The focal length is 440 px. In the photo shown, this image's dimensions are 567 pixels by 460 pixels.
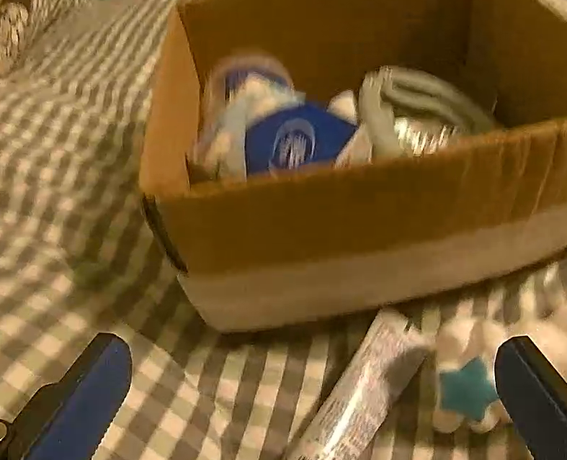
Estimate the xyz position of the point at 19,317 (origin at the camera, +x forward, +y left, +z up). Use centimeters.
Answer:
(15.7, 10.9, -3.7)

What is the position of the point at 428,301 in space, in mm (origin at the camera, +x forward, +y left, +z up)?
(216, -73, -37)

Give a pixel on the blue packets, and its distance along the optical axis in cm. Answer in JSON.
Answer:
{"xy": [294, 145], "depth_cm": 18.1}

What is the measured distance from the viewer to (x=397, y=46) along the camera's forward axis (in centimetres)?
29.5

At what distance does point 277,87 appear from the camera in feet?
0.669

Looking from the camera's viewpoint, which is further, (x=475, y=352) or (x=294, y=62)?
(x=294, y=62)

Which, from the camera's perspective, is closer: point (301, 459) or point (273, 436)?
point (301, 459)

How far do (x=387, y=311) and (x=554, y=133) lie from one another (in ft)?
0.376

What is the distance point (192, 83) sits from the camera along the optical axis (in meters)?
0.270

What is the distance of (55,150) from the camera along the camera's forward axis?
0.297 m

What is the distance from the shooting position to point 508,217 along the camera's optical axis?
0.165 metres

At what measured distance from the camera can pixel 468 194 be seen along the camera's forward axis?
0.150m

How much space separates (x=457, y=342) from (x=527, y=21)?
198 mm

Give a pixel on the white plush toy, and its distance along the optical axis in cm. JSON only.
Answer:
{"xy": [474, 383], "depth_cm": 15.4}

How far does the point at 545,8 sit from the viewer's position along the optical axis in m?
0.199

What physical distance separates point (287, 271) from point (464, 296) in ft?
0.345

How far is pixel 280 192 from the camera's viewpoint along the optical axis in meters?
0.139

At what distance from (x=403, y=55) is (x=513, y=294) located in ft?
0.621

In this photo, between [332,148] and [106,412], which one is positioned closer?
[106,412]
